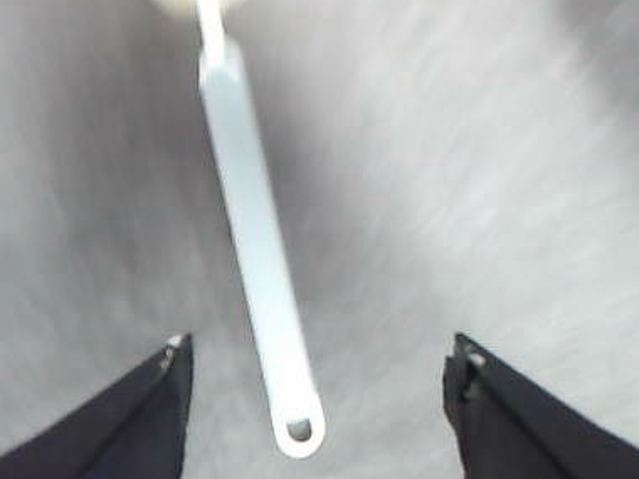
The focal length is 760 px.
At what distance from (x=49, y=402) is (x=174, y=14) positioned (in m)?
0.18

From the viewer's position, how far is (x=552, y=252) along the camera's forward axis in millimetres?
348

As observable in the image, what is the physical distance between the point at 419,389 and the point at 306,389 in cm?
4.8

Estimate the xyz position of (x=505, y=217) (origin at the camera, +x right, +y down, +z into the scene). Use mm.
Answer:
(85, -10, 349)

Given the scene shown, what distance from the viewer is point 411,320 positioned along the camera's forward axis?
330mm

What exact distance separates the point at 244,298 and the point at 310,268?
1.22 inches

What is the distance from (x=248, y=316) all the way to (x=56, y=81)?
137 millimetres

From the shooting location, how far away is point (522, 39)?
0.38 m

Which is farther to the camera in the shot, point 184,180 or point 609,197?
point 609,197

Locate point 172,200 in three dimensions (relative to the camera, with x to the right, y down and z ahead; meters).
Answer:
(-0.064, -0.017, 0.333)

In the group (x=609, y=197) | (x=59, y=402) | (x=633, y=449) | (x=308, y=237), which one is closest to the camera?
(x=633, y=449)

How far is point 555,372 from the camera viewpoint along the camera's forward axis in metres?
0.33

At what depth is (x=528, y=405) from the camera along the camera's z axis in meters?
0.10

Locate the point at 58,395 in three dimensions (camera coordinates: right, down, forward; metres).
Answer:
(-0.103, 0.061, 0.305)

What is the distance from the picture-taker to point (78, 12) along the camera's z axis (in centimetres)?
35.1

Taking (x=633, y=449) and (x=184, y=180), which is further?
(x=184, y=180)

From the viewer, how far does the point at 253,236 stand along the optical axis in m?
0.32

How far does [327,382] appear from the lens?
31.8 cm

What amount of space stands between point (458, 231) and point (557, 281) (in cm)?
5.0

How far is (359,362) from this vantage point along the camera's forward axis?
322 millimetres

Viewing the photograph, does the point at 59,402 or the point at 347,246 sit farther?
the point at 347,246

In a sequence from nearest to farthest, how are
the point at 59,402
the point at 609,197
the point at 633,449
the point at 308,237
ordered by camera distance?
1. the point at 633,449
2. the point at 59,402
3. the point at 308,237
4. the point at 609,197
